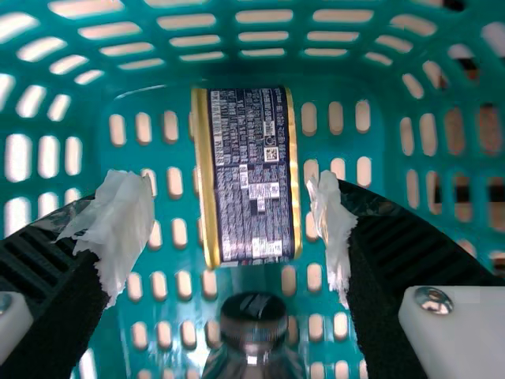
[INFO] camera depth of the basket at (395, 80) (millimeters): 181
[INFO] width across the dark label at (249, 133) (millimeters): 39
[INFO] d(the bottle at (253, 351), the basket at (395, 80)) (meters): 0.174
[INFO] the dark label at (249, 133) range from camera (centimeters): 15.5
